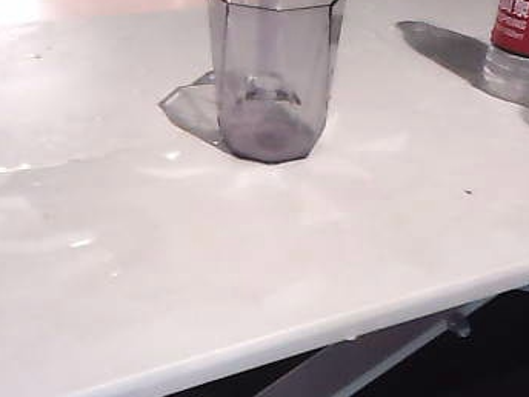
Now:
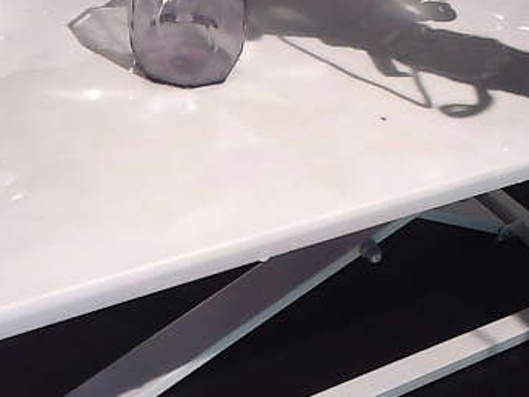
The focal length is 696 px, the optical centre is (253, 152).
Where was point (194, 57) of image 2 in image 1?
[279, 133]
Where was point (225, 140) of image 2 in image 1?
[310, 216]
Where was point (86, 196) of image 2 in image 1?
[179, 273]
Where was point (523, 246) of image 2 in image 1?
out of view
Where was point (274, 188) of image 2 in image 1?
[361, 265]
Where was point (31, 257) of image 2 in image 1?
[129, 335]
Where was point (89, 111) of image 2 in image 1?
[180, 188]
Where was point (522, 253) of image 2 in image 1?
out of view
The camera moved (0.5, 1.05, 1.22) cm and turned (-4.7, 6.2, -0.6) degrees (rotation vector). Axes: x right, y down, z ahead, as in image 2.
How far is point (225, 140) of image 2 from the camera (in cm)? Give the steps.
In image 1: (310, 216)
Lens distortion: small
Corrected for the turn = (310, 216) rotated by (4.7, -6.2, 0.6) degrees = (234, 159)
Shift in y = 159 − 140 = 19 px
Pixels from centre = 159 − 152 = 7 px
Depth = (focal length × move down − pixels from centre × move ahead) / shift = (696 × 1.05 − 7 × 1.22) / 19 = (730.8 − 8.54) / 19 = 722.26 / 19 = 38.0 cm
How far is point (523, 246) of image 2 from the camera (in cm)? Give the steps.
In image 1: out of view, so can't triangulate
Estimated depth ≈ 72.1 cm
